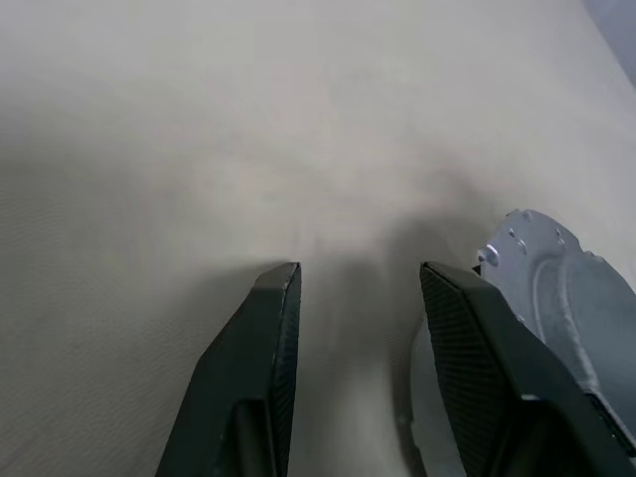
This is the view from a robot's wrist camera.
How far would I have to move to get from the point at (382, 253) to the point at (596, 376) in a straight line? Answer in cm. Reply in plain English.
6 centimeters or so.
what is distance between the point at (392, 383) and the point at (351, 143)
Answer in cm. Reply in plain English.
About 9 centimeters, straight-line.
Next: the point at (176, 201) or the point at (382, 253), which is closer to the camera? Reply in plain English.
The point at (176, 201) is closer.
I'd like to know the distance between the point at (546, 298) and the point at (149, 224). Answer in cm. Reply in plain English.
I'd say 11 centimeters.
